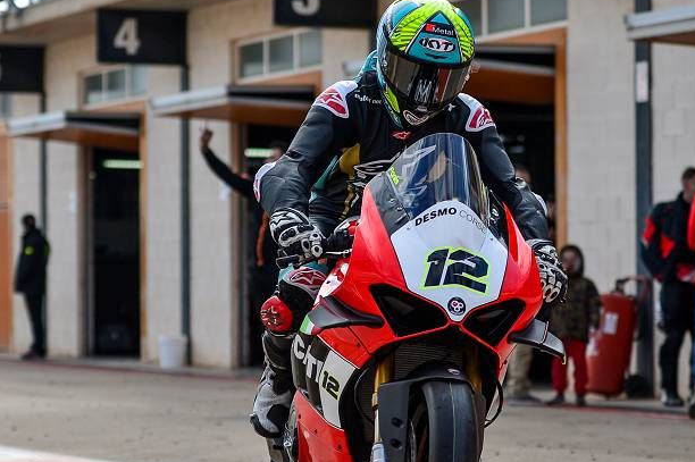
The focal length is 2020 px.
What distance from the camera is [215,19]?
25014mm

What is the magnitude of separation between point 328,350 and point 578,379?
10.6 metres

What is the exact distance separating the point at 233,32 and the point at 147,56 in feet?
4.02

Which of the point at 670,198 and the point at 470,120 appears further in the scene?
the point at 670,198

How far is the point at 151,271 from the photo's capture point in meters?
26.3

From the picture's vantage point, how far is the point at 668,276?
16167mm

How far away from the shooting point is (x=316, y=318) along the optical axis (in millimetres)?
6190

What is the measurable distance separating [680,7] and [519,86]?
4.39m

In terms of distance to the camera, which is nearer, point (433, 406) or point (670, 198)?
point (433, 406)

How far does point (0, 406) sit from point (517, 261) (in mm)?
11718

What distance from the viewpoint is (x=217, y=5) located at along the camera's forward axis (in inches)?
982

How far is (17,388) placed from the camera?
2026 cm

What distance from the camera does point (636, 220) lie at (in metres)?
17.9

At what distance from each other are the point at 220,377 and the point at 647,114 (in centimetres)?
676

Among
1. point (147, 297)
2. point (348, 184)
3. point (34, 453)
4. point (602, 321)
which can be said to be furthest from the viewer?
point (147, 297)

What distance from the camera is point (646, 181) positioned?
17.8 m

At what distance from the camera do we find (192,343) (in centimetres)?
2532

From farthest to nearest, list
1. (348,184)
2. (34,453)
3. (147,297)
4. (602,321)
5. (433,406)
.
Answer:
1. (147,297)
2. (602,321)
3. (34,453)
4. (348,184)
5. (433,406)

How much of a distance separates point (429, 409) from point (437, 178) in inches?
30.3

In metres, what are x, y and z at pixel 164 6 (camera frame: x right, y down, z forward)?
(-2.26, -2.77, 25.09)

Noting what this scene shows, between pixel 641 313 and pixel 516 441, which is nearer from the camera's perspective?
pixel 516 441

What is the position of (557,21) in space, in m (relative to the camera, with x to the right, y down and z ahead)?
(1.97, -1.97, 18.96)

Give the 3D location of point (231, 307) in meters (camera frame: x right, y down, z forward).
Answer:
(-1.40, 0.92, 24.44)
